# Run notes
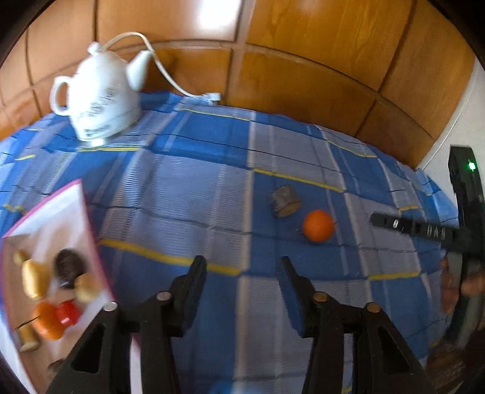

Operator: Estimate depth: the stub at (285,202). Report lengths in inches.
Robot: 8.4
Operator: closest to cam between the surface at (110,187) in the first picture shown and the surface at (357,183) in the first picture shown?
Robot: surface at (110,187) in the first picture shown
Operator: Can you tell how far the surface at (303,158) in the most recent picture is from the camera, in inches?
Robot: 12.5
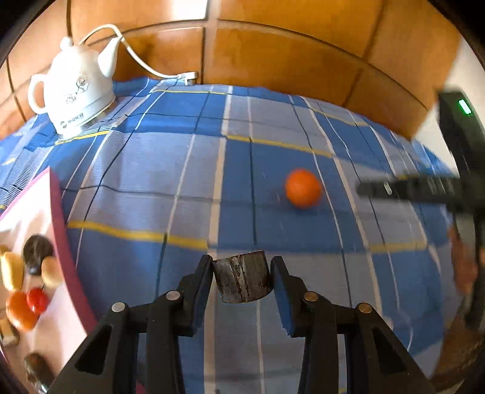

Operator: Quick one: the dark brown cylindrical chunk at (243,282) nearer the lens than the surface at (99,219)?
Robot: Yep.
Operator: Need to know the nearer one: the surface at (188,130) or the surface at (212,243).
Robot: surface at (212,243)
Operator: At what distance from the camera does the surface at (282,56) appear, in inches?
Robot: 12.1
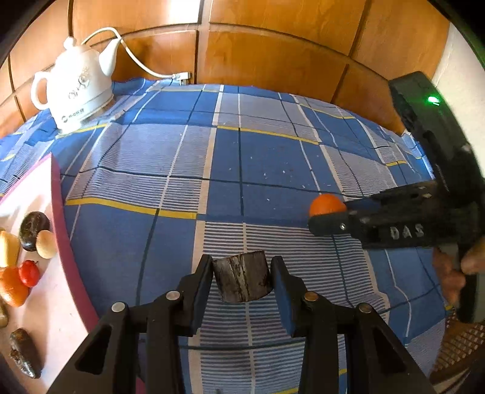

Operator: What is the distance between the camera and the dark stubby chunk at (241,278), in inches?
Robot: 3.9
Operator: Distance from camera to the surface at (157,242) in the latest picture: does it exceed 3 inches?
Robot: Yep.
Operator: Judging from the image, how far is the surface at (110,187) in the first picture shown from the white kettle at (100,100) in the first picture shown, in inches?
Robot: 6.2
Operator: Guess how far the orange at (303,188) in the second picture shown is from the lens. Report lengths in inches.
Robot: 6.7
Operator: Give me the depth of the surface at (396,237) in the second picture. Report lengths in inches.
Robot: 7.6
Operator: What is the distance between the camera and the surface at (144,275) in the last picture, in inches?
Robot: 4.8
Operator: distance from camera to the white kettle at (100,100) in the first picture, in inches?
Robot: 7.8
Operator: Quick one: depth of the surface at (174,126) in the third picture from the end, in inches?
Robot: 11.9
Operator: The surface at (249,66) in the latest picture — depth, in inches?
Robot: 14.0
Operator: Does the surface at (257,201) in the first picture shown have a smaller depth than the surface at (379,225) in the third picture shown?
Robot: Nope.
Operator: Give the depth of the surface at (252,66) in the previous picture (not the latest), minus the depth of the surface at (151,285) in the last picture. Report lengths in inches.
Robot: 8.5
